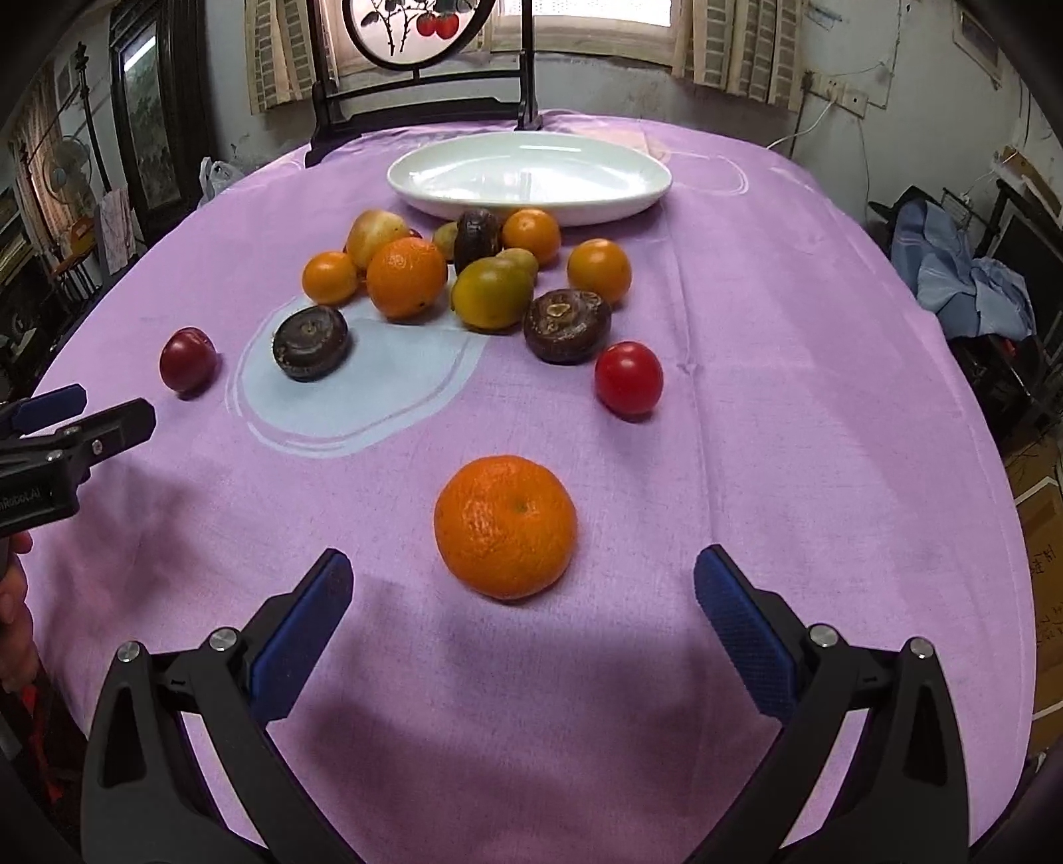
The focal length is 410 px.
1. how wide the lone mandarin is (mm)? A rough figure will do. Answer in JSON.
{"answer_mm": 44}
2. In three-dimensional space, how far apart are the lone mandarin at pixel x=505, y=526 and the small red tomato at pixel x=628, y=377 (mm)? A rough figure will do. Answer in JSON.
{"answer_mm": 81}
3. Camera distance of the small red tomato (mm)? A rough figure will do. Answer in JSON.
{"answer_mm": 158}
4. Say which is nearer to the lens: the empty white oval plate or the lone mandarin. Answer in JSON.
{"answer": "lone mandarin"}
